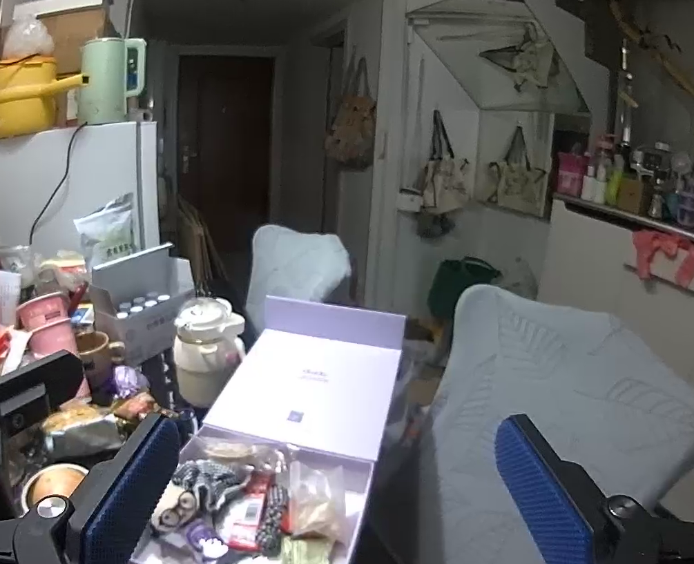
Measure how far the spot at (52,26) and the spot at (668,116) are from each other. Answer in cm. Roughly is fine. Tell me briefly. As the crow flies, the spot at (52,26) to the spot at (668,116) is 231 centimetres.
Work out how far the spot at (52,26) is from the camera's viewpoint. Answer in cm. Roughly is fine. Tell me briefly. From the viewpoint of this photo, the spot at (52,26) is 88 centimetres away.
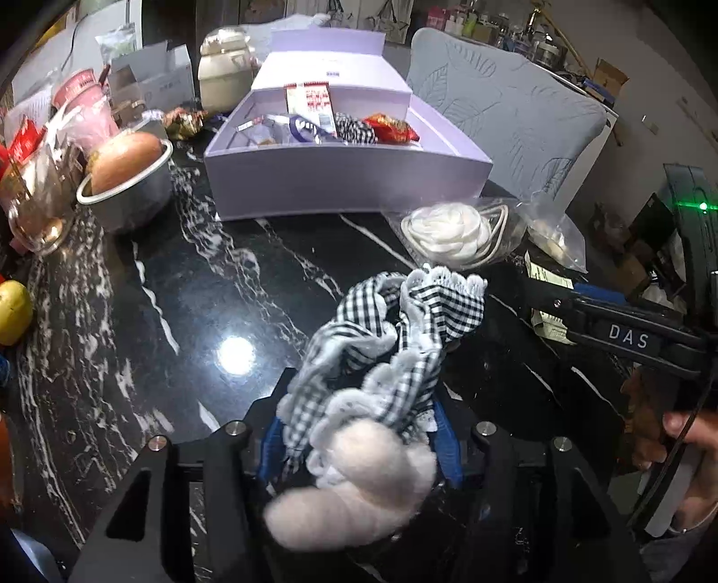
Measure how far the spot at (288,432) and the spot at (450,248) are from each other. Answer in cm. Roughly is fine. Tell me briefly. As the crow flies, the spot at (288,432) to the spot at (450,248) is 15 centimetres.
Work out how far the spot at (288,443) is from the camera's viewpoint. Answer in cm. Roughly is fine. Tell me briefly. From the viewpoint of this photo, the spot at (288,443) is 8 centimetres away.
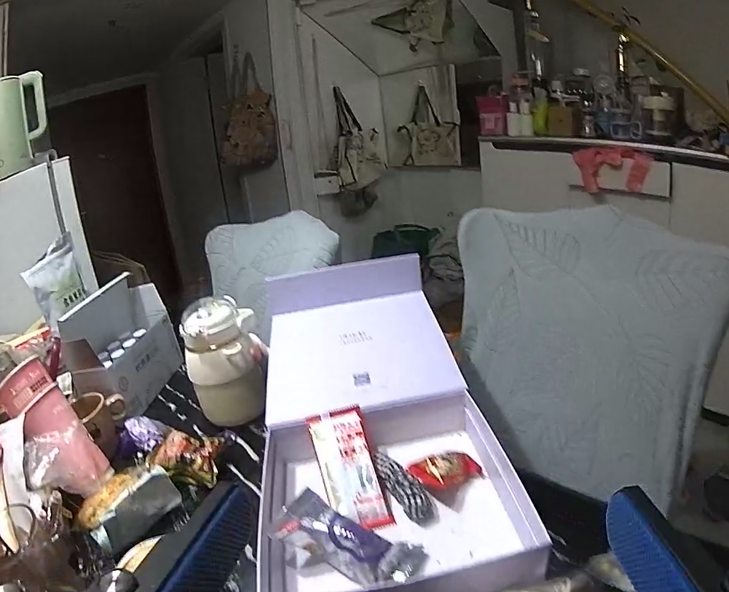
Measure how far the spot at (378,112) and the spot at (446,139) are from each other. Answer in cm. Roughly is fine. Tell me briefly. As the crow flies, the spot at (378,112) to the spot at (446,139) is 49 centimetres.
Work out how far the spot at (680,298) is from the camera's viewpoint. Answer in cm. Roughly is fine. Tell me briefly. From the viewpoint of this photo, the spot at (680,298) is 48 centimetres away.
